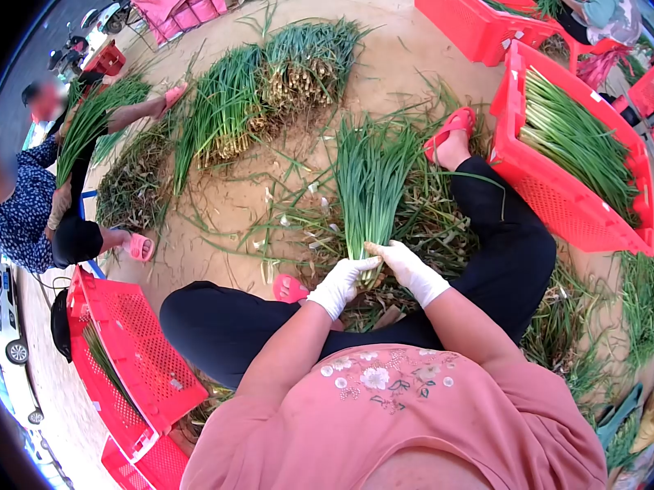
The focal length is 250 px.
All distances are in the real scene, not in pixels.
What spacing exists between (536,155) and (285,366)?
1.897 ft

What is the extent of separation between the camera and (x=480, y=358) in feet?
0.911

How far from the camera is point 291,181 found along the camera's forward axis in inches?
29.30

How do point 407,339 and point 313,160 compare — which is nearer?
point 407,339

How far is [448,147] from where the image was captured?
60.6 cm

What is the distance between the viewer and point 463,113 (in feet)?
1.907

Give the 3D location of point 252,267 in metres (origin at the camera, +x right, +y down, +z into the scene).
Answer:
(-0.226, 0.068, 0.734)

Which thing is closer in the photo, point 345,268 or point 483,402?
point 483,402

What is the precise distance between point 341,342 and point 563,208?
63.6 cm

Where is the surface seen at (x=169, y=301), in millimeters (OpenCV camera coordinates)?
(-297, 105, 396)

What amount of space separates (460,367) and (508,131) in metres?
0.423

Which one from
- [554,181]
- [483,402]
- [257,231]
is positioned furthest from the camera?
[257,231]

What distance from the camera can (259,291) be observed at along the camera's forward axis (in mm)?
709

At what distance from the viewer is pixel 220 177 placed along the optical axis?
30.76 inches

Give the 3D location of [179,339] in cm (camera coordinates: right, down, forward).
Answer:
(-27.4, 17.1, 37.9)

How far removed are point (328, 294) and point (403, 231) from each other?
30.4 centimetres

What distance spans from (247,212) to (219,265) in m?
0.190

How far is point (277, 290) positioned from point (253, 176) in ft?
1.193

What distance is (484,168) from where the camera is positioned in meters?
0.489

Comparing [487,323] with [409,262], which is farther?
[409,262]

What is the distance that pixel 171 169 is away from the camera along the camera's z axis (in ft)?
2.760

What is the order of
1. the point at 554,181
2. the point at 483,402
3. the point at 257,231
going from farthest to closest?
the point at 257,231, the point at 554,181, the point at 483,402

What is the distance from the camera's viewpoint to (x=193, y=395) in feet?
2.078
